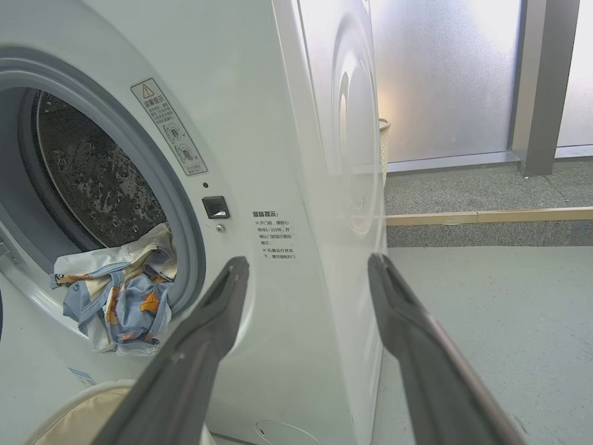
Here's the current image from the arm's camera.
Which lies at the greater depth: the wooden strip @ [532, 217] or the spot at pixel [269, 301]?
wooden strip @ [532, 217]
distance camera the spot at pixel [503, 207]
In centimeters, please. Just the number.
83.9
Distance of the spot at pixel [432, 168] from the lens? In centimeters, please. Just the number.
107.0
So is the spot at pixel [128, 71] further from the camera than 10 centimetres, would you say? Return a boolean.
True
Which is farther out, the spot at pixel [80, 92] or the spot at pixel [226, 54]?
spot at pixel [80, 92]
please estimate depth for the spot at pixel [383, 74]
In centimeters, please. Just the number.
105.4
